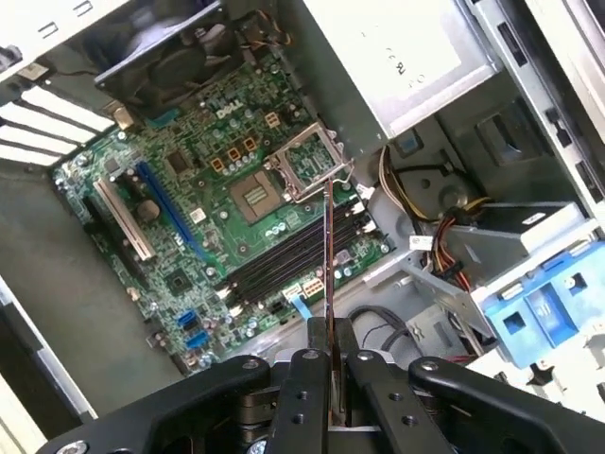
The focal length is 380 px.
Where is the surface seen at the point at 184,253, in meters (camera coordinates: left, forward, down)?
(0.116, 0.365, 0.022)

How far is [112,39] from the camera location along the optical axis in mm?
218

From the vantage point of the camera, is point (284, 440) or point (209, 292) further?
point (209, 292)

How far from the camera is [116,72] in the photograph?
0.714 feet

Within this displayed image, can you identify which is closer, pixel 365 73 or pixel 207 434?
pixel 207 434

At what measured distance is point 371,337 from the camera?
389 millimetres

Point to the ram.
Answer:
(328, 246)

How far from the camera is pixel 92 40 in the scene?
0.213 metres

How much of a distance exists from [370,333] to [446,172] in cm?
18.2

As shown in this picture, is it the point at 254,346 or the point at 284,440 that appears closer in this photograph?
the point at 284,440

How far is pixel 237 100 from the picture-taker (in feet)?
1.169

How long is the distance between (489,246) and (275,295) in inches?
7.75

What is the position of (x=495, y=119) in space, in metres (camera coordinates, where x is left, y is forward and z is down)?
(-0.115, 0.222, -0.067)

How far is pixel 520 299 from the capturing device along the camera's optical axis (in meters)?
0.217

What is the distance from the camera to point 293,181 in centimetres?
35.6

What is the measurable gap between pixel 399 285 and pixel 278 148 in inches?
7.26

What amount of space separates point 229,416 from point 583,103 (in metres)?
0.239

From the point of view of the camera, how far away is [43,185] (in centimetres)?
34.5
